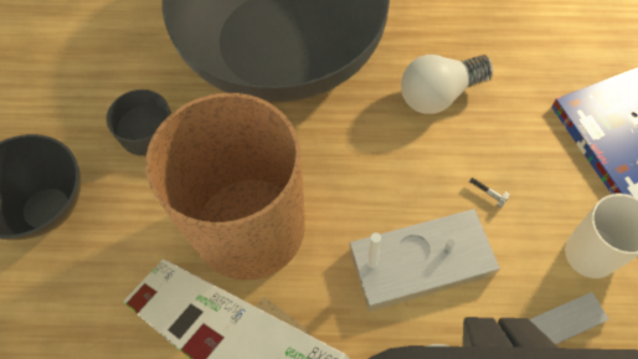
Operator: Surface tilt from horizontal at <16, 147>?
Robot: about 72 deg
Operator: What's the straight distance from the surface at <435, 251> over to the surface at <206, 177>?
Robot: about 8in
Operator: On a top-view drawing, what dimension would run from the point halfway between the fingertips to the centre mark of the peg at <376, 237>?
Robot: about 5in
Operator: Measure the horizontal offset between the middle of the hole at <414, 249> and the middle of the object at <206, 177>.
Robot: about 5in
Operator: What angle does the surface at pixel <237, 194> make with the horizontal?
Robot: about 0 deg
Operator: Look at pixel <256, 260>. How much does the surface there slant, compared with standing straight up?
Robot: about 2 deg
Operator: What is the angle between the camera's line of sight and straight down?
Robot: about 28 deg
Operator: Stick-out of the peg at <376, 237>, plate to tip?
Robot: about 2in
